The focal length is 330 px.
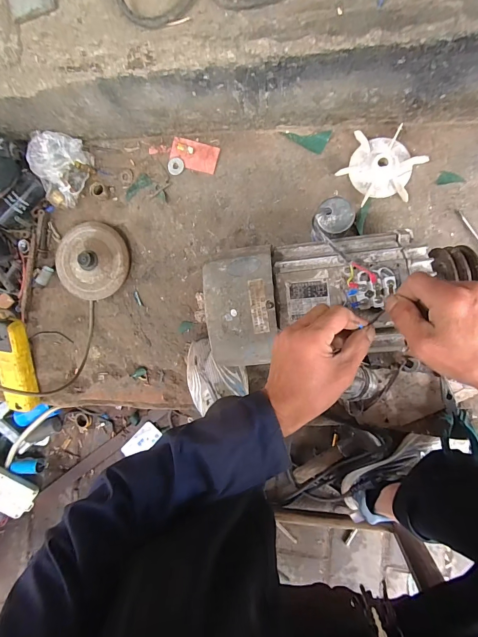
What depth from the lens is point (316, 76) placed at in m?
0.449

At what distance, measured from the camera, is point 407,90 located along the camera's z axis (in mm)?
468

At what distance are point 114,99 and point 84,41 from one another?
0.239 feet

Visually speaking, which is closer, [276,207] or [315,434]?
[276,207]

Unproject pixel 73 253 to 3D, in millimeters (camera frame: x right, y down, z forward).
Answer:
(-316, -125, 624)

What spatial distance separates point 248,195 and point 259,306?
27.5 centimetres

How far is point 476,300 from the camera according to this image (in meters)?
0.283

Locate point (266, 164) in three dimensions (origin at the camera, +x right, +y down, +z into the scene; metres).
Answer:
(0.048, -0.276, 0.582)

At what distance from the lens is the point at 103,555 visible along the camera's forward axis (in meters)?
0.248

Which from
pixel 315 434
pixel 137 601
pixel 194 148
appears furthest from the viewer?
pixel 315 434

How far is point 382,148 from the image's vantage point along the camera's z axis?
54.4 cm

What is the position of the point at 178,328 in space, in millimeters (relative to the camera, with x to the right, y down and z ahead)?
(-116, 20, 621)

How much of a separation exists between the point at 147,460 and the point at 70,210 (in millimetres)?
534

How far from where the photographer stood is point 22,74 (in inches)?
18.80

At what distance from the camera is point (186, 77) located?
45.7 centimetres

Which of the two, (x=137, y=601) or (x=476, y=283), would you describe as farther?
(x=476, y=283)

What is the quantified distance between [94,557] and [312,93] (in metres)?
0.607

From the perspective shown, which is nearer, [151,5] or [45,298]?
[151,5]

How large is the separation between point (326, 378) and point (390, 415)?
33.3 cm

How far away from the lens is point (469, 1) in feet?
1.221

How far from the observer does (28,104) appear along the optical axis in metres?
0.522

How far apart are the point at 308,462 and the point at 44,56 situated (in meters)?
0.866

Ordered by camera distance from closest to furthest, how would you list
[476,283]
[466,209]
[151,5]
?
[476,283], [151,5], [466,209]
